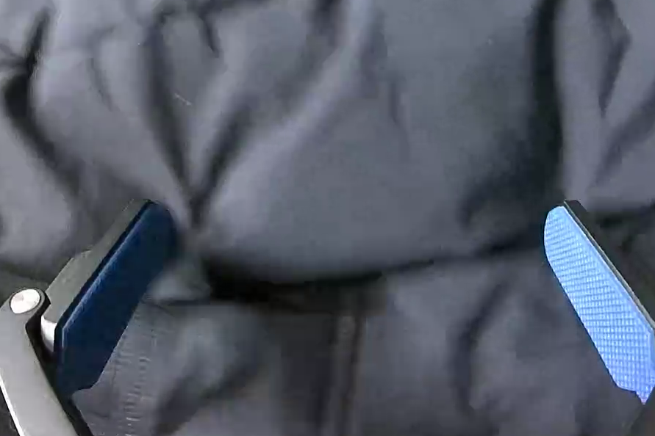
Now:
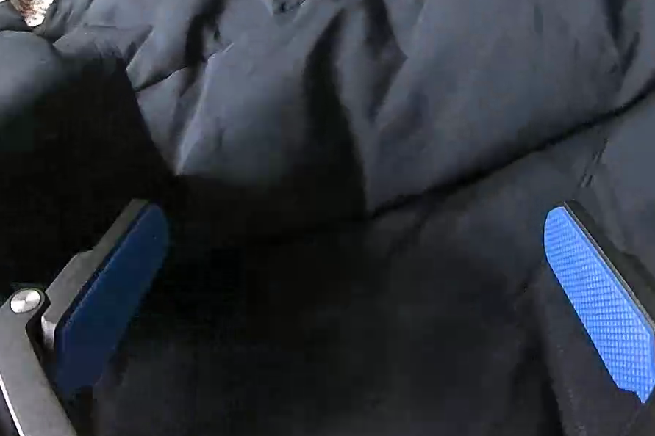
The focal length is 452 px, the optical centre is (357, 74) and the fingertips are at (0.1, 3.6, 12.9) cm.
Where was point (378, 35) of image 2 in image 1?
[605, 4]
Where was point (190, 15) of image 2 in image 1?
out of view
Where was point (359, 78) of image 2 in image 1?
[591, 50]
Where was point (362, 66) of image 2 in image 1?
[593, 36]
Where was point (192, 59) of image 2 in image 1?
out of view
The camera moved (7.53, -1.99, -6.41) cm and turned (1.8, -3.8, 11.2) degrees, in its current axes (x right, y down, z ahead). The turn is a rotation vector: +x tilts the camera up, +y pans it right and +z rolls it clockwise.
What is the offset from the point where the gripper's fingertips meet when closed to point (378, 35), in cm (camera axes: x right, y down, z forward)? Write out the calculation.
Match in image 1: (605, 4)
Lens distortion: too large to triangulate
Estimated depth ≈ 19.0 cm
Right of the camera = (x - centre x) × depth / focal length = (378 - 357) × 19.0 / 452 = 0.9 cm
Down from the camera = (y - centre y) × depth / focal length = (35 - 74) × 19.0 / 452 = -1.6 cm
Offset = (right, down, depth) - fingertips = (0.9, -1.6, 19.0) - (0.1, 3.6, 12.9) = (0.8, -5.2, 6.1) cm
If I closed now, would that point be between the fingertips? no
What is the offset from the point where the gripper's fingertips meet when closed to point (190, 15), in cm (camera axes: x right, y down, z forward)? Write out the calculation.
Match in image 1: out of view, so can't triangulate
Estimated depth ≈ 22.0 cm
Right of the camera ≈ -8.6 cm
Down from the camera ≈ -3.0 cm
Offset = (right, down, depth) - fingertips = (-8.6, -3.0, 22.0) - (0.1, 3.6, 12.9) = (-8.7, -6.6, 9.1) cm
If I closed now, would that point be between the fingertips? no
